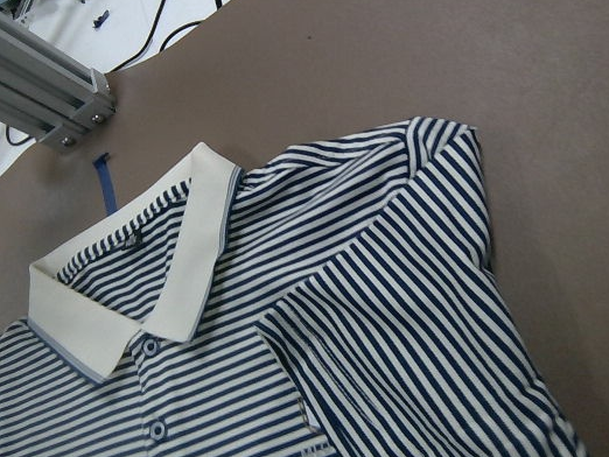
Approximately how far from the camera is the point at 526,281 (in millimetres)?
252

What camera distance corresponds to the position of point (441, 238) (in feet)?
0.85

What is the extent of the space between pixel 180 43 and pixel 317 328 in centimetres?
25.4

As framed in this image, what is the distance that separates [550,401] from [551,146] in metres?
0.12

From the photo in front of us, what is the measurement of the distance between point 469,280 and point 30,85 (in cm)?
31.9

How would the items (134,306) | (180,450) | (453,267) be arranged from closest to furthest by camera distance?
1. (453,267)
2. (180,450)
3. (134,306)

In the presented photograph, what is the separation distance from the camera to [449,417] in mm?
235

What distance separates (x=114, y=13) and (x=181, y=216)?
41.1 cm

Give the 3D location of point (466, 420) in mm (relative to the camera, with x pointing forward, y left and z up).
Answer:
(232, -69, -82)

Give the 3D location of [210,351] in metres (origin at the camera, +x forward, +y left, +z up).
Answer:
(0.323, 0.055, -0.073)

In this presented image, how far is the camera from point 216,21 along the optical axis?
402 millimetres

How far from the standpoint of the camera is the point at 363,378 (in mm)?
272

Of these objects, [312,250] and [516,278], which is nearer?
[516,278]

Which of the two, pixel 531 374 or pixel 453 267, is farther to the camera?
pixel 453 267

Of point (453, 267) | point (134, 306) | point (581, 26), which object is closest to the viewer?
point (453, 267)

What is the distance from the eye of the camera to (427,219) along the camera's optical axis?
0.875 ft

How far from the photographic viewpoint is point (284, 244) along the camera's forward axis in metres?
0.31

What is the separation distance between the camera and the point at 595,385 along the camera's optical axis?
8.92 inches

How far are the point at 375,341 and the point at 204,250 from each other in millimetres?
123

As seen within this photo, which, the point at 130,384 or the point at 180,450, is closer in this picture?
the point at 180,450

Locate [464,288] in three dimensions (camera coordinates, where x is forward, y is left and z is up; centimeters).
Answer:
(24.5, -7.3, -2.7)

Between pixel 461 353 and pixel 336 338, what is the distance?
66 millimetres

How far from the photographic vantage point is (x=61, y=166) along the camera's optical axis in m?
0.44
